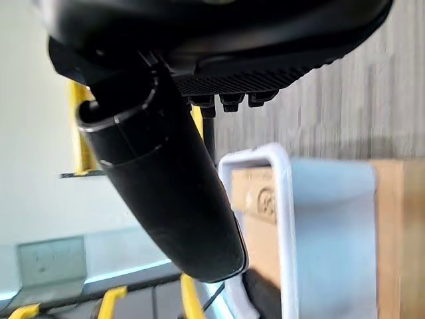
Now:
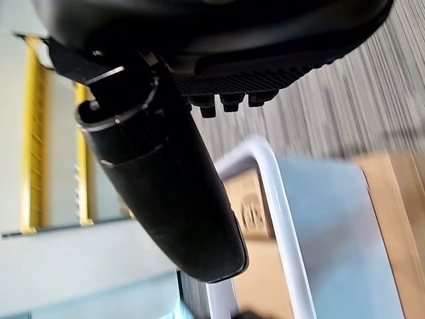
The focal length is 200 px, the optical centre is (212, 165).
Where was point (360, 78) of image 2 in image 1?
[407, 66]
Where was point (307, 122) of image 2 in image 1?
[343, 104]
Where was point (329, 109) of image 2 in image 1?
[368, 93]
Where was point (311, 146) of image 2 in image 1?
[342, 129]
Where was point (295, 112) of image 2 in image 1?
[333, 92]
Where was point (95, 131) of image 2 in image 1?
on the gripper
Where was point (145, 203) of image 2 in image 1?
on the gripper
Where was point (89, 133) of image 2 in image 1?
on the gripper
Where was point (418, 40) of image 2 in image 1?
out of view
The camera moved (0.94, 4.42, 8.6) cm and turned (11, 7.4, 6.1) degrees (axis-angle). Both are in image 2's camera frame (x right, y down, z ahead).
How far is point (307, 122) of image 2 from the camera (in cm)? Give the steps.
In image 1: (343, 104)
Lens distortion: small
With the camera's turn undone = (343, 104) rotated by (-11, -7.4, -6.1) degrees = (300, 136)
Parallax in y = 136 − 122 = 14 px
Pixels from centre = 136 − 165 = -29 px
Depth = (focal length × move down − pixels from centre × move ahead) ÷ parallax = (200 × 4.42 − (-29) × 8.6) ÷ 14 = (884 − (-249.4)) ÷ 14 = 1133.4 ÷ 14 = 81.0 cm
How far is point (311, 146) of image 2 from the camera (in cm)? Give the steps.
In image 1: (342, 129)
Lens distortion: small
With the camera's turn undone = (342, 129) rotated by (-11, -7.4, -6.1) degrees = (304, 158)
Parallax in y = 158 − 146 = 12 px
Pixels from centre = 158 − 165 = -7 px
Depth = (focal length × move down − pixels from centre × move ahead) ÷ parallax = (200 × 4.42 − (-7) × 8.6) ÷ 12 = (884 − (-60.2)) ÷ 12 = 944.2 ÷ 12 = 78.7 cm
